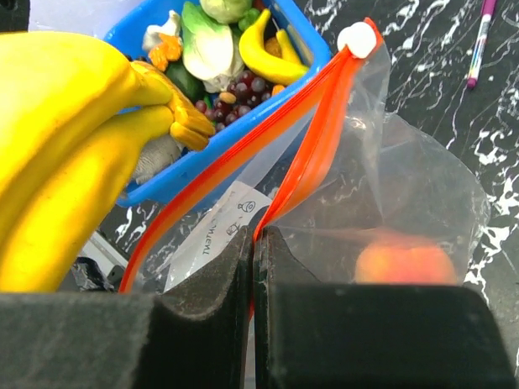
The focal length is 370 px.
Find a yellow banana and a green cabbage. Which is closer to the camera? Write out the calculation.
Yellow banana: at (81, 191), depth ≈ 11.8 cm
Green cabbage: at (224, 8), depth ≈ 53.6 cm
Compare the depths: 11.8 < 53.6
Answer: yellow banana
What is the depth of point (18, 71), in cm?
10.3
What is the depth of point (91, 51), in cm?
11.5
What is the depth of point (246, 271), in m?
0.11
